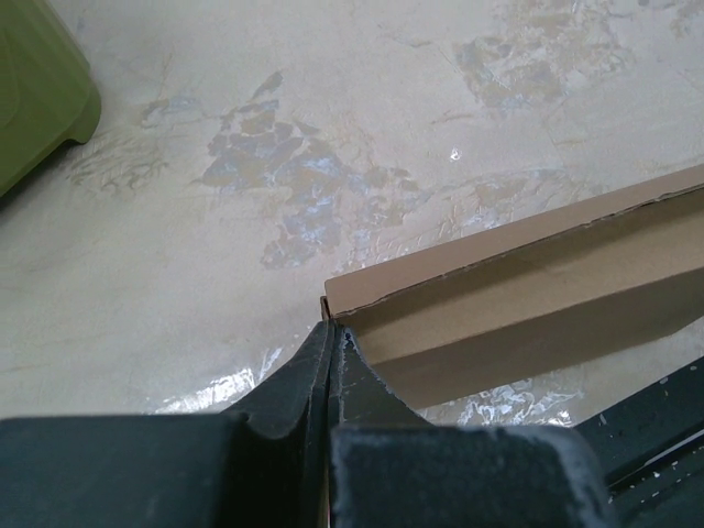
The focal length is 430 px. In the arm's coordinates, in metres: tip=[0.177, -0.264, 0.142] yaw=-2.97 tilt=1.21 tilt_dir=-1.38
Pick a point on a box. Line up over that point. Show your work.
Box: pixel (558, 288)
Where the gripper would land: (352, 380)
Error right in the picture ~ 0.078 m
Error up in the picture ~ 0.018 m
Picture right, in the arm's axes = (cos(yaw), sin(yaw)) = (cos(-2.97), sin(-2.97)) = (-0.985, -0.171)
Picture up, in the arm's axes = (-sin(yaw), cos(yaw)) = (0.171, -0.985)
Move = error right * picture right + error up * picture up = 0.078 * (-0.985, -0.171) + 0.018 * (0.171, -0.985) = (-0.074, -0.031) m
Target = tip + move = (0.177, -0.264) + (-0.074, -0.031) = (0.103, -0.295) m
Distance to move = sqrt((-0.074)**2 + (-0.031)**2) = 0.080 m
Lined up to begin with (within 0.02 m)? 0.080 >= 0.02, so no
